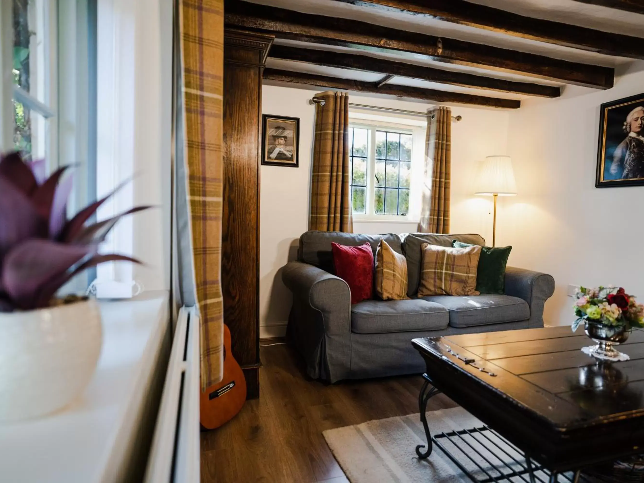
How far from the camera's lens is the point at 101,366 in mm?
633

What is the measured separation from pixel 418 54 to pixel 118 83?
2.17 metres

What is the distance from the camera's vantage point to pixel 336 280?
234cm

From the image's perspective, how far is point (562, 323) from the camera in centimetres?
341

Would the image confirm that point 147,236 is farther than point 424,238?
No

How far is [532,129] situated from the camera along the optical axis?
3.82 m

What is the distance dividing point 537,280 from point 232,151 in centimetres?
232

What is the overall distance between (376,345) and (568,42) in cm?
235

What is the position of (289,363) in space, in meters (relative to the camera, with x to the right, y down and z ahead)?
(-0.23, 0.89, 2.79)

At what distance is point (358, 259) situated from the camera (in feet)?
9.01

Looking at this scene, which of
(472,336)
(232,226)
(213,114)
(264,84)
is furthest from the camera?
(264,84)

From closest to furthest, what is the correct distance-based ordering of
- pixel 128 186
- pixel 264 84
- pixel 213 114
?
pixel 128 186 → pixel 213 114 → pixel 264 84

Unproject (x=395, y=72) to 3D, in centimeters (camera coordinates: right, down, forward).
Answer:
(60, -138, 310)

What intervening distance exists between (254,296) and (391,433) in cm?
102

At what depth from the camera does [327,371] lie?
7.86 ft

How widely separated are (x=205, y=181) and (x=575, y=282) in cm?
334

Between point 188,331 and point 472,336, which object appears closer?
point 188,331

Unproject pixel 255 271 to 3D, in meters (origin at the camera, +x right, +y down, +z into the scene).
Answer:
(-0.38, 0.17, 2.21)

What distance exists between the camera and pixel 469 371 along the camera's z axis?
1.39 metres

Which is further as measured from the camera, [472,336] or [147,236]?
[472,336]

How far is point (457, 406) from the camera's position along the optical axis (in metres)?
2.17

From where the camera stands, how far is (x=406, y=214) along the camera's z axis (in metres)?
3.98

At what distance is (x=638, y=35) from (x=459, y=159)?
1658mm
